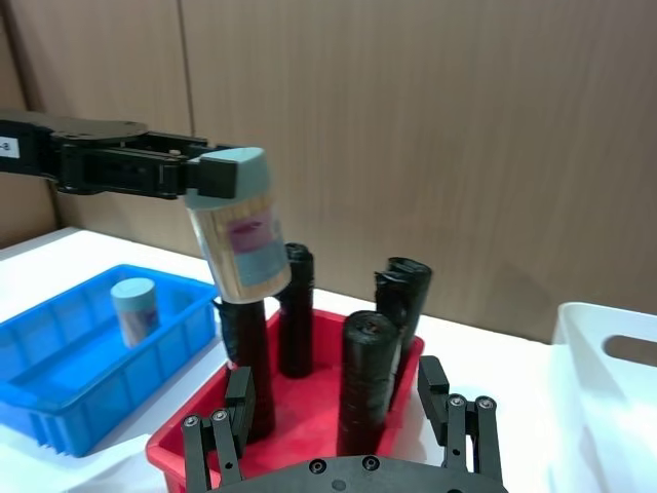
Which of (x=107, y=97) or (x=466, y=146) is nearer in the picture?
(x=466, y=146)

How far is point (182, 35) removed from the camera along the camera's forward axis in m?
0.623

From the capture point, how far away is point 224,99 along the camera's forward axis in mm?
635

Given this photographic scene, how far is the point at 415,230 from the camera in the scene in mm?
581

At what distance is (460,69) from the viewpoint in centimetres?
48.4

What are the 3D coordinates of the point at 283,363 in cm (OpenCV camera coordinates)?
(-5.0, 13.7, 47.6)

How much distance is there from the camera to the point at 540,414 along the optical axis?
0.441 m

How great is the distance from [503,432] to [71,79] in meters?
0.894

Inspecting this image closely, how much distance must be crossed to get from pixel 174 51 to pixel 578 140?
592 millimetres

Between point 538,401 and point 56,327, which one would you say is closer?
point 538,401

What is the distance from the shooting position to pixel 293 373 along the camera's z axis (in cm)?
47.7

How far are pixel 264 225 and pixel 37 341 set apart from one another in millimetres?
427

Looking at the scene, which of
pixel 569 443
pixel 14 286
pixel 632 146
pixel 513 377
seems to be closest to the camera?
pixel 569 443

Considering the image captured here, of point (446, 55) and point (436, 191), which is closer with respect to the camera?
point (446, 55)

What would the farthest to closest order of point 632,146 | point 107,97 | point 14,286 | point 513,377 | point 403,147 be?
point 107,97 → point 14,286 → point 403,147 → point 513,377 → point 632,146

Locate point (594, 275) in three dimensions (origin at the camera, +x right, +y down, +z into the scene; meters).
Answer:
(0.336, 0.036, 0.502)

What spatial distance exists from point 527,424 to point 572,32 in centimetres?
42.1

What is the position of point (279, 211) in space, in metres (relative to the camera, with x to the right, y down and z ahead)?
(-0.077, -0.059, 0.666)

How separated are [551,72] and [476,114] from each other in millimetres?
88

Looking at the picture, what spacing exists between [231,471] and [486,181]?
1.594 feet

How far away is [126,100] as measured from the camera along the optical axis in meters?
0.713

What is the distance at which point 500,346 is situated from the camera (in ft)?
1.814

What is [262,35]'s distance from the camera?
1.881ft
